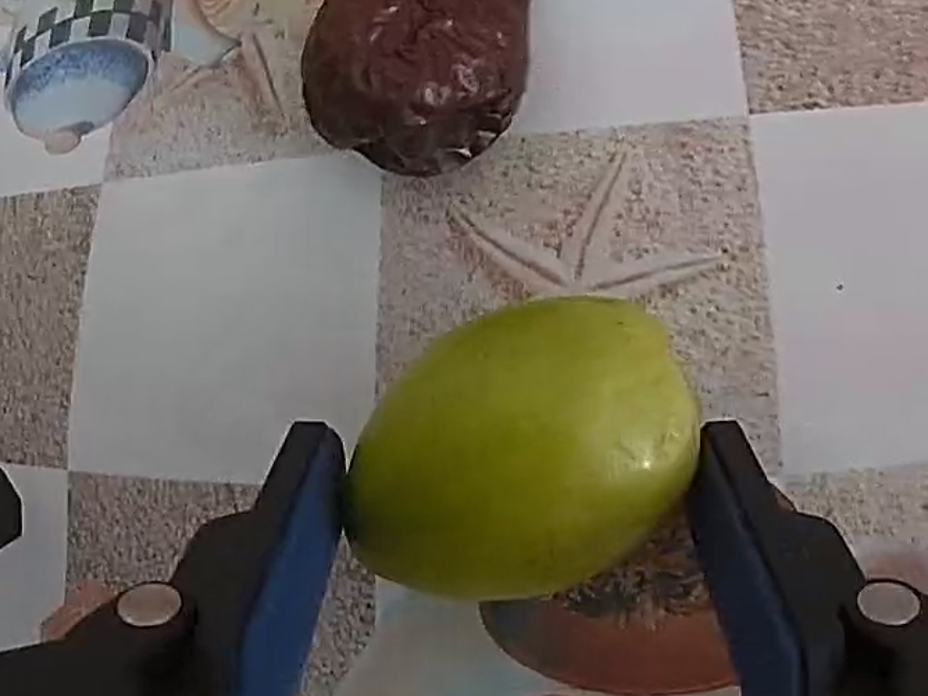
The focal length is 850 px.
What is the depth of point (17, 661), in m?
0.069
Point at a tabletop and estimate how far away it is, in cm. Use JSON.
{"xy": [914, 242], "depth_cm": 12.6}
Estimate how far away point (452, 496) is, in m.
0.101
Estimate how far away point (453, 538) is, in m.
0.101
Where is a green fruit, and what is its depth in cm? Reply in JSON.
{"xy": [525, 449], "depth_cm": 9.9}
